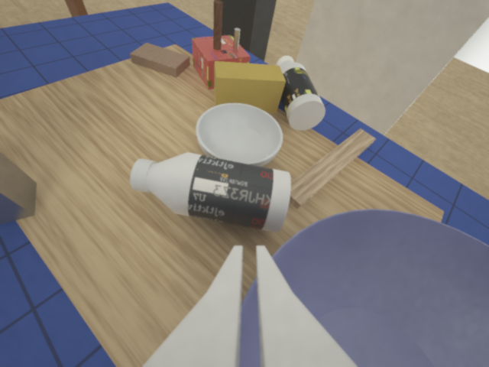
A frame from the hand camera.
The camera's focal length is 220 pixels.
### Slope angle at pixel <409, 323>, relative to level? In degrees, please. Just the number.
34

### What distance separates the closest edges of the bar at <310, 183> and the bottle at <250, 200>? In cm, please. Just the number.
0.7

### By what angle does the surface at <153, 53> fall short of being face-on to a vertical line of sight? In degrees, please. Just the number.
0

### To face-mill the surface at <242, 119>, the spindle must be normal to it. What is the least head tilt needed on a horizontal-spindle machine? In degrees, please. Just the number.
32

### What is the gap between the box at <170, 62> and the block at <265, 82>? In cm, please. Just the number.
7.0

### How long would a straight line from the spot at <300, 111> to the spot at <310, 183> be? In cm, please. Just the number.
10.2

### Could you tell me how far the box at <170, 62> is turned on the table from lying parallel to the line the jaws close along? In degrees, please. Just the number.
19

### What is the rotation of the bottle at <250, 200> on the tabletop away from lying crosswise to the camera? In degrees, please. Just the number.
8

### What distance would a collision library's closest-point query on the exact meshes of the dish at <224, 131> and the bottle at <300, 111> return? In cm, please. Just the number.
2.8

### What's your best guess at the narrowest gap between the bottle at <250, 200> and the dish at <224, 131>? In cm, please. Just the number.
0.6

